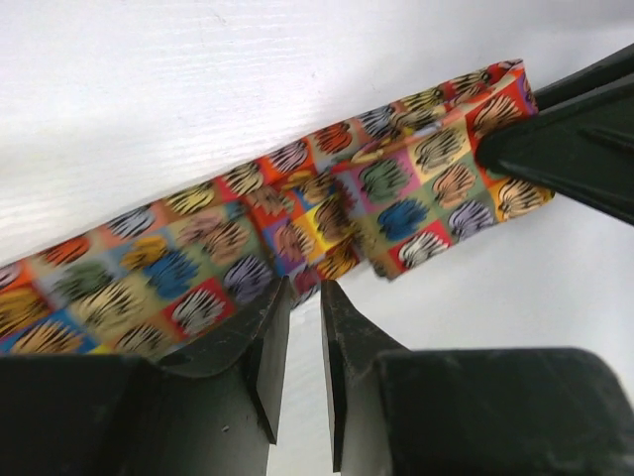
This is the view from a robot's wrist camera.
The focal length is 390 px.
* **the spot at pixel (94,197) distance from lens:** 13.9 cm.
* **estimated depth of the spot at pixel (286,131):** 16.9 cm.
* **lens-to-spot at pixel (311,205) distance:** 16.0 cm.
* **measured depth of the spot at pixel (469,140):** 15.0 cm.
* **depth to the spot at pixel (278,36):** 16.4 cm.
